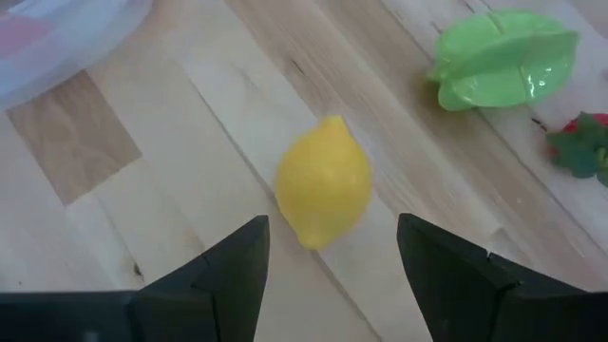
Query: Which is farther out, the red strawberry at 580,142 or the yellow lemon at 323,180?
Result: the red strawberry
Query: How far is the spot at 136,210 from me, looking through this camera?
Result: approx. 15.8 cm
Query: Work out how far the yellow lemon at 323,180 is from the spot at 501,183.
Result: approx. 10.9 cm
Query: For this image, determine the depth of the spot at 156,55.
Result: approx. 17.5 cm
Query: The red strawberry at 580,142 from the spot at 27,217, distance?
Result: approx. 28.0 cm
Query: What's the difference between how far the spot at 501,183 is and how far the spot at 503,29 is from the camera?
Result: approx. 2.4 cm
